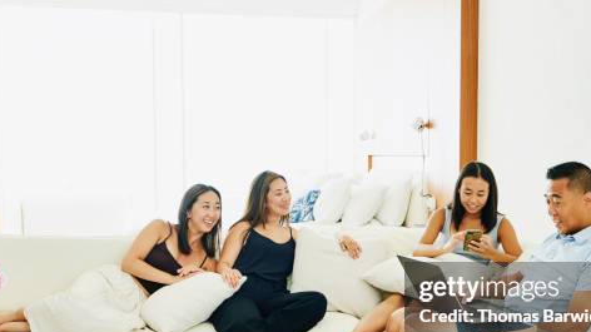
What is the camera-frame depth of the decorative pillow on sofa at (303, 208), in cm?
583.2
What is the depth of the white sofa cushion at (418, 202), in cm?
482.6
